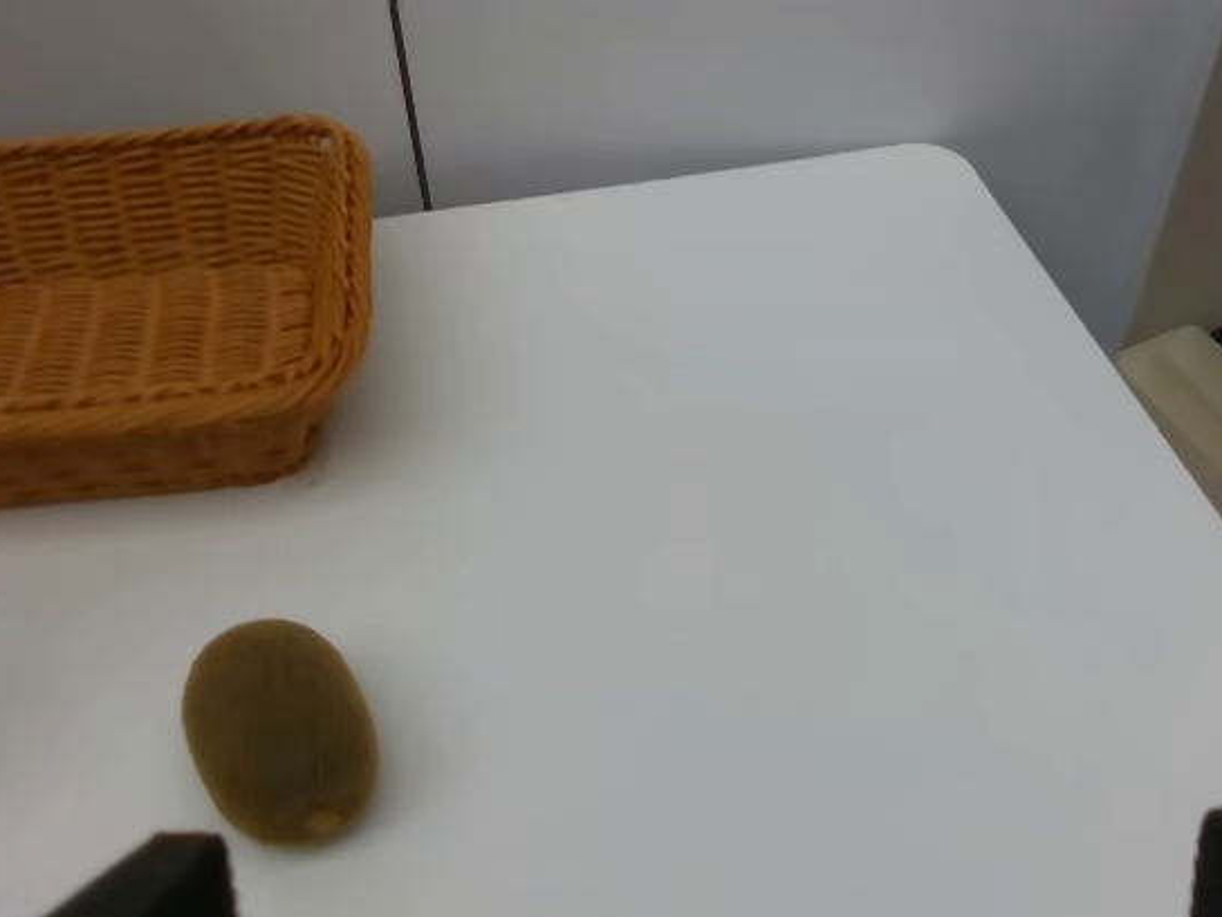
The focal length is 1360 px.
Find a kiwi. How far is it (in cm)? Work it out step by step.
Location: (281, 732)
Edge pixels: (237, 625), (325, 844)
Apparent size = sqrt((325 - 237)^2 + (844 - 625)^2) = 236 px
Actual size: about 7.1 cm
Distance = focal length * actual size / apparent size = 1360 * 7.1 / 236 = 40.9 cm
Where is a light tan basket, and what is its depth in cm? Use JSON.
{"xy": [144, 294], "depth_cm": 58.4}
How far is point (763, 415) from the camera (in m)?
0.549
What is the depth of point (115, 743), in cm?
44.1
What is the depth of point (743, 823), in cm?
42.5
